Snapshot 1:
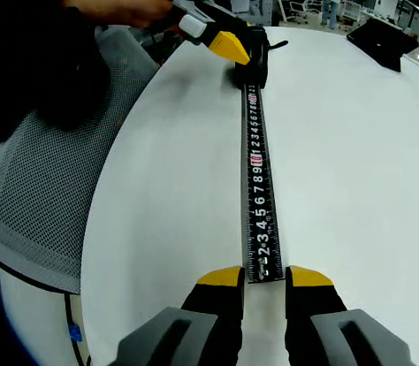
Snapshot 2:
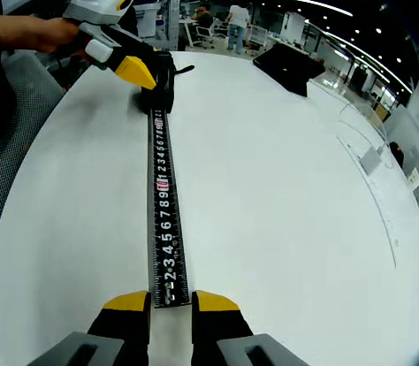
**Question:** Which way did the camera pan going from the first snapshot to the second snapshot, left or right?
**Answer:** right

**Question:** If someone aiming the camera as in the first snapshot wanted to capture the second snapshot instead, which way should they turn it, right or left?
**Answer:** right

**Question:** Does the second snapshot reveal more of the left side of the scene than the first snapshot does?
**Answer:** no

